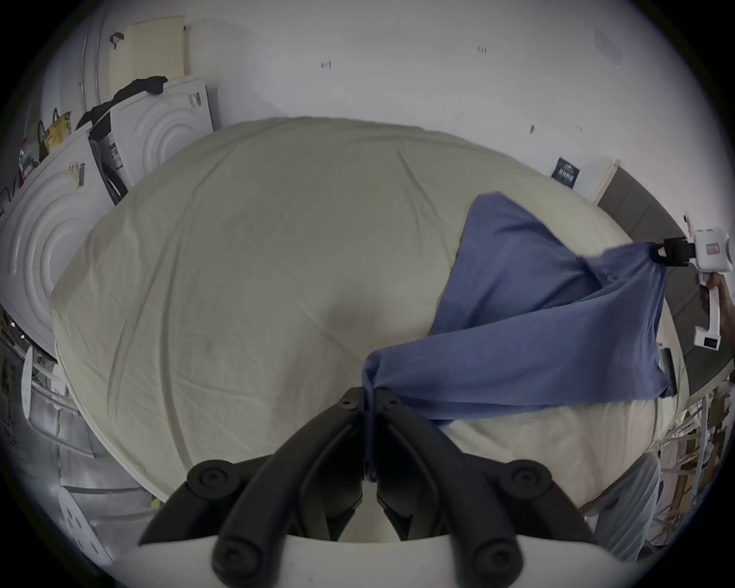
i need the depth for the surface at (319, 284)
No need to be exact.
21cm
is the surface at (362, 436) more distant from the lens than the surface at (291, 412)
Write 1 for yes and 0 for no.
0
Between the surface at (412, 129) and the surface at (487, 275), which is at greater depth?
the surface at (412, 129)
